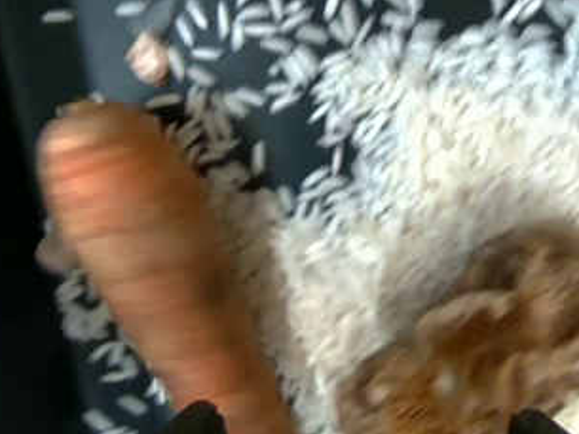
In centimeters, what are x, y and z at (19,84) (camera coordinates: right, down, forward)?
(-5.8, -2.9, 14.1)

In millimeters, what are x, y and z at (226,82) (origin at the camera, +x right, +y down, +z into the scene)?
(-13, -29, 136)

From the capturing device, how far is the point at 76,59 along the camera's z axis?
0.456 feet

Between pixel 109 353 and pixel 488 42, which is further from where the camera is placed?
pixel 109 353

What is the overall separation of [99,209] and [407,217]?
0.063 meters

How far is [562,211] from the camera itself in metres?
0.131

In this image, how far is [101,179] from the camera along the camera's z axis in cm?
12.1

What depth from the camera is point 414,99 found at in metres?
0.131

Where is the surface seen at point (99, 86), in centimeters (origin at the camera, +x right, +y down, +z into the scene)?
(-4.1, -2.8, 14.0)

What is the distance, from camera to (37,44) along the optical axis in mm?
139

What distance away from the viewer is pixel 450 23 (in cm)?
12.8

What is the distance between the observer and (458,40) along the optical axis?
12.8cm

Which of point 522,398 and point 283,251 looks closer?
point 522,398

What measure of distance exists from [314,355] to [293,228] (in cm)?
3.1

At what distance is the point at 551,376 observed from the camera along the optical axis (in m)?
0.117

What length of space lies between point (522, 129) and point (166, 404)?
10.5 centimetres

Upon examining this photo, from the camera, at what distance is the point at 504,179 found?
130 millimetres

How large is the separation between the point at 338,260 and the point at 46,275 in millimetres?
67

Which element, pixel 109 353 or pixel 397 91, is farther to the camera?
pixel 109 353

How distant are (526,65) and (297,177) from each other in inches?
2.18
